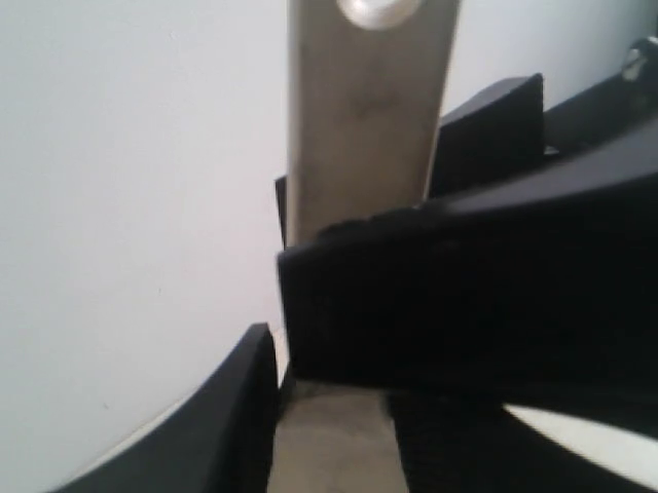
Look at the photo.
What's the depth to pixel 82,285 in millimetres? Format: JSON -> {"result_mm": 439}
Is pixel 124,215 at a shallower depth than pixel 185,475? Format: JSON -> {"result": false}
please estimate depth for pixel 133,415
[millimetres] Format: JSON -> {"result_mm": 502}
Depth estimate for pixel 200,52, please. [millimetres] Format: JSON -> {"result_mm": 456}
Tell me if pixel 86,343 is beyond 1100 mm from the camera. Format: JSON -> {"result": false}
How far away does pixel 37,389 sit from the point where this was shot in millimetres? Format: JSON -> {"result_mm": 437}
